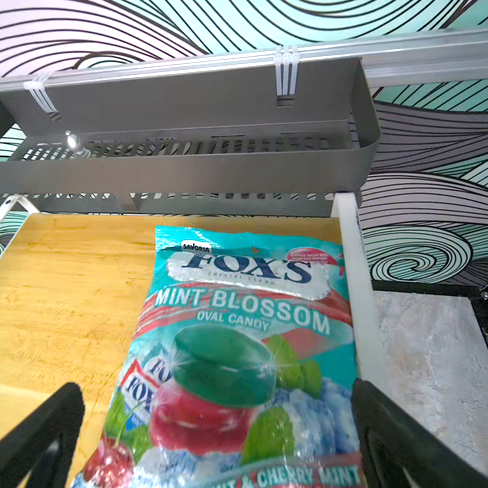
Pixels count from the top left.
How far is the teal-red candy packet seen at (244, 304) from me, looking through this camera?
Roughly 14.1 centimeters

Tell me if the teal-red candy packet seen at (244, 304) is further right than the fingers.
Yes

